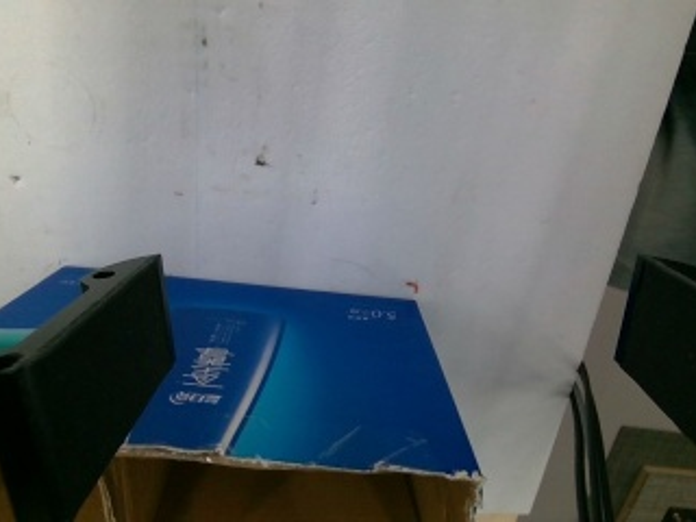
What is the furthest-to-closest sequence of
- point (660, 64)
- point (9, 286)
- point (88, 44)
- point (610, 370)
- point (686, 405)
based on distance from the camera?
point (610, 370) > point (9, 286) > point (660, 64) > point (88, 44) > point (686, 405)

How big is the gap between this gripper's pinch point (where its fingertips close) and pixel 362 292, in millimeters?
217

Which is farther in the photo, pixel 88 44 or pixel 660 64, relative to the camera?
pixel 660 64

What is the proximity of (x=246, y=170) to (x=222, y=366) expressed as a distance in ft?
0.42

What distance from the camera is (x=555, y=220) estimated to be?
321mm

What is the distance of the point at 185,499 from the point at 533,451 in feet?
0.89

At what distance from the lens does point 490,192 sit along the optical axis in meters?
0.31

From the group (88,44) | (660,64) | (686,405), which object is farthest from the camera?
(660,64)

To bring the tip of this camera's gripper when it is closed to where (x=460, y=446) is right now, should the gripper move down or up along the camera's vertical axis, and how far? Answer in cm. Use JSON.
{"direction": "down", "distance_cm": 7.3}

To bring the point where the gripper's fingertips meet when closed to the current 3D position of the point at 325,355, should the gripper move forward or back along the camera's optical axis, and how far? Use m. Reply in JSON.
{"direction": "forward", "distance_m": 0.139}

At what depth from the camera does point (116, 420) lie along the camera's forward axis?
0.255ft

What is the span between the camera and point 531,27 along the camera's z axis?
0.28 meters

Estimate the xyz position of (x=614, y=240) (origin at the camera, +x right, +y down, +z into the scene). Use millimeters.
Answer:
(187, -15, 328)

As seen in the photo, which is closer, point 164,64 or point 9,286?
point 164,64

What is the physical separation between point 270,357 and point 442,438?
0.308ft

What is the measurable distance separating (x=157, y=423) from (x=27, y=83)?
0.22 metres

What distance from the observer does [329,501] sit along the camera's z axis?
0.924 feet

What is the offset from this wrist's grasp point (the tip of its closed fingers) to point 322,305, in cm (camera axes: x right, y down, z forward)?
(-2.7, 2.3, 19.4)

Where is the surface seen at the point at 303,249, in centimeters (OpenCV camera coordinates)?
(-3.0, -0.8, 31.6)

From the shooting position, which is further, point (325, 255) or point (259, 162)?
point (325, 255)

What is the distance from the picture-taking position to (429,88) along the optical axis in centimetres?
28.7

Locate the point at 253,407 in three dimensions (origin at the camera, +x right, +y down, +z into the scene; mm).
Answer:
(-41, 64, 204)

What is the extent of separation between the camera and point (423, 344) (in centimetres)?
27.5

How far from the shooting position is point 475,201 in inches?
12.30

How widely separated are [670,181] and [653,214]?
0.03 metres

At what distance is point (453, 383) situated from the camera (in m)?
0.36

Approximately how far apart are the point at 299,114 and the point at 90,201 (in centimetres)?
14.4
